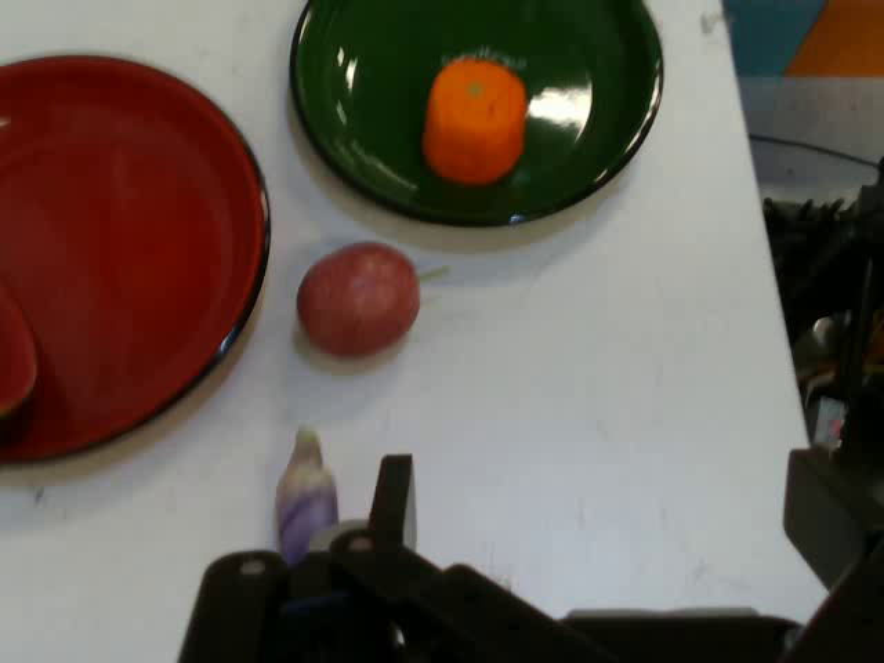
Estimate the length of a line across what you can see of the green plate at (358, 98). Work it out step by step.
True size ≈ 21.3 cm
Edge pixels: (297, 113), (656, 113)
Size in pixels = 656 - 297 = 359 px
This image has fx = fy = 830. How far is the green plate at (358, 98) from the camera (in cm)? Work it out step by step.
Distance = focal length * true size / size in pixels = 830 * 21.3 / 359 = 49.2 cm
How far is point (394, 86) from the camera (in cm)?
53.4
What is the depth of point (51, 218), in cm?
49.3
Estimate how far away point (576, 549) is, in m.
0.430
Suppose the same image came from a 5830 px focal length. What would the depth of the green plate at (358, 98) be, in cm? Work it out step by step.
Distance = focal length * true size / size in pixels = 5830 * 21.3 / 359 = 345.9 cm
